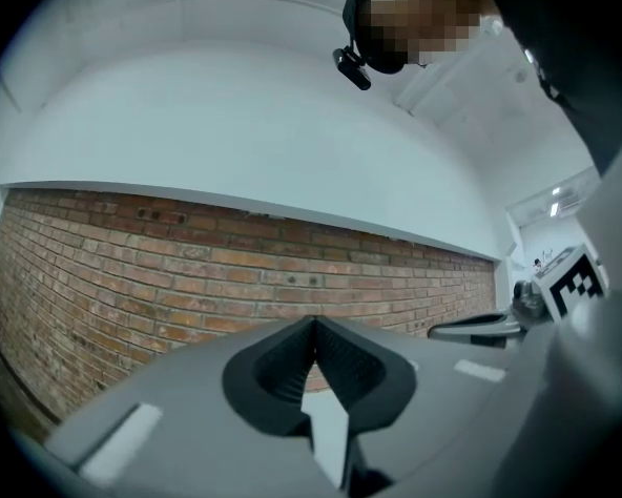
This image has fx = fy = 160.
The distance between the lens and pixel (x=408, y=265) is 78.7 cm.
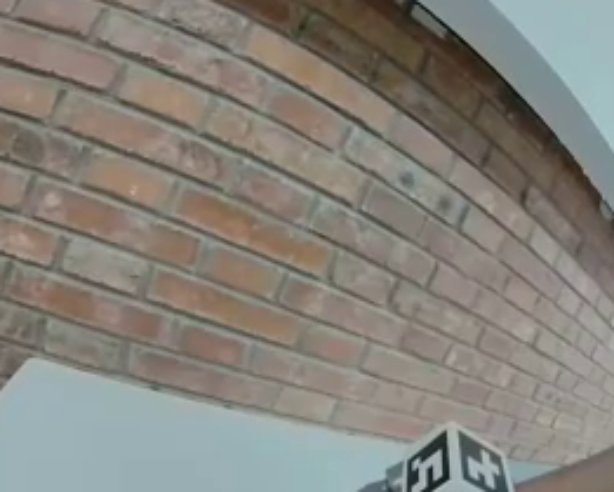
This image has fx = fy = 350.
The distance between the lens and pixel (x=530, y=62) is 46.2 cm.
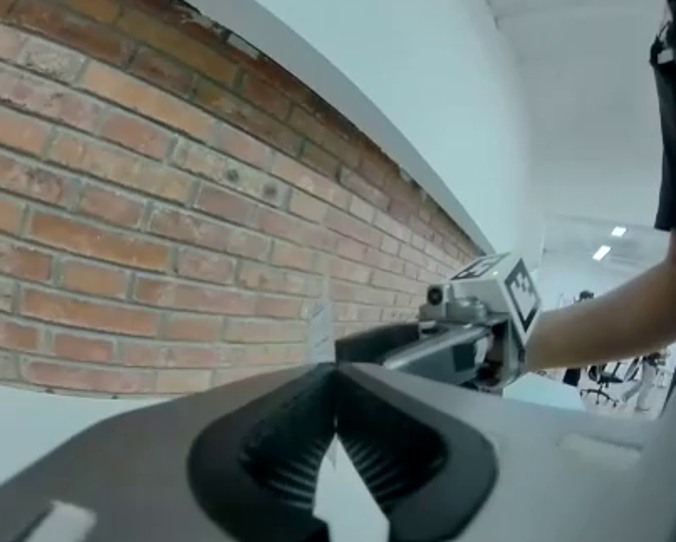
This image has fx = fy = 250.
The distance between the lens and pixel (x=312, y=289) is 62.4 cm.
